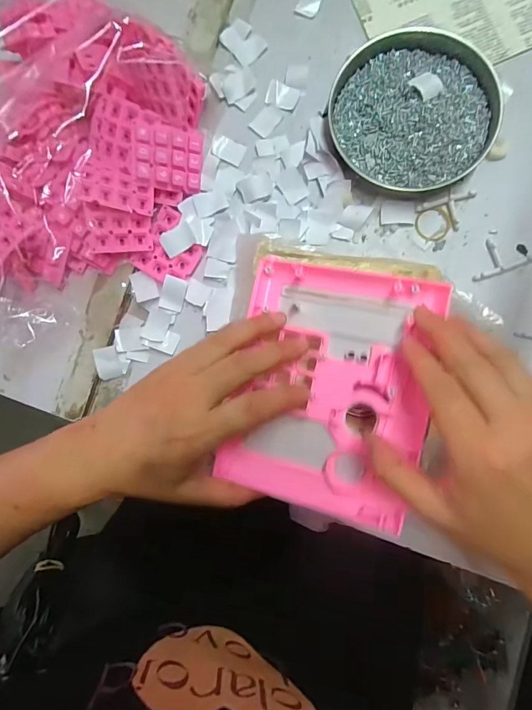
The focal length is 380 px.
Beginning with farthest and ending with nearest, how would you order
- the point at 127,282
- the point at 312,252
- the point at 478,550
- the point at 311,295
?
the point at 127,282 → the point at 312,252 → the point at 311,295 → the point at 478,550

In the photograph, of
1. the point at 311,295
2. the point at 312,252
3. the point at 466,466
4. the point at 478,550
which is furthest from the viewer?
the point at 312,252

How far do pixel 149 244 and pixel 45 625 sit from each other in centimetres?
36.4

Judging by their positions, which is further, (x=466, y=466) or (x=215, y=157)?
(x=215, y=157)

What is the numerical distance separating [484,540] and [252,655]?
168mm

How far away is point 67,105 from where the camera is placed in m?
0.324

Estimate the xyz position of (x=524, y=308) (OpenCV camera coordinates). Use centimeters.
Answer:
(21.7, -3.9, 32.1)

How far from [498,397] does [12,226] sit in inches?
13.82

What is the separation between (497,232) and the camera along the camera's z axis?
32.5 centimetres

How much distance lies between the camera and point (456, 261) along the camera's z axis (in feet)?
1.074

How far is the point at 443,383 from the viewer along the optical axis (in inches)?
8.38

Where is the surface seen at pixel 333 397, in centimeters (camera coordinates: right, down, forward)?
(4.8, 3.0, 27.0)

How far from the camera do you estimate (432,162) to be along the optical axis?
0.322m

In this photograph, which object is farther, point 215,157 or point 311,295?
point 215,157

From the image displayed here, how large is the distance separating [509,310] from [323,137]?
8.52 inches

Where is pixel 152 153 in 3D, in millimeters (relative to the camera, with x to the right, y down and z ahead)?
(-93, -165, 313)

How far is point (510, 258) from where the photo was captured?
321 mm

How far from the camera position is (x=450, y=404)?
20.4 centimetres

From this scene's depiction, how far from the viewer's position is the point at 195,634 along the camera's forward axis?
0.251 meters

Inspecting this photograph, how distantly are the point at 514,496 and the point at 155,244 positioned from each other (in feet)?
1.016

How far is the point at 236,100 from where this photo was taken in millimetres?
350

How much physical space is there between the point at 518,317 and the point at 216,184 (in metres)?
0.286

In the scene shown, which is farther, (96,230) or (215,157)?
(215,157)
